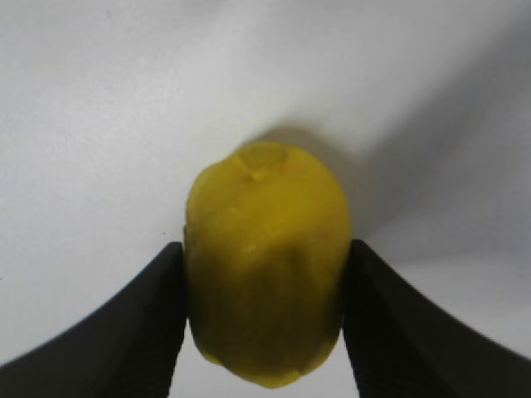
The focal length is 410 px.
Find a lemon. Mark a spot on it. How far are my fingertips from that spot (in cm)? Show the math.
Where the fingertips would meet: pixel (263, 269), depth ≈ 12.1 cm
Lemon: pixel (268, 232), depth ≈ 9.5 cm
Forward = object depth - fingertip depth = 9.5 - 12.1 = -2.6 cm
Right of the fingertips ≈ 0.1 cm
Down from the fingertips ≈ -1.4 cm
Straight-line distance = √(forward² + right² + down²) = √((-2.6)² + 0.1² + (-1.4)²) = 3.0 cm
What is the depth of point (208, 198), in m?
0.10
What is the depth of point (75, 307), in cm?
17.0
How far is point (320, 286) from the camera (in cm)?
10.0
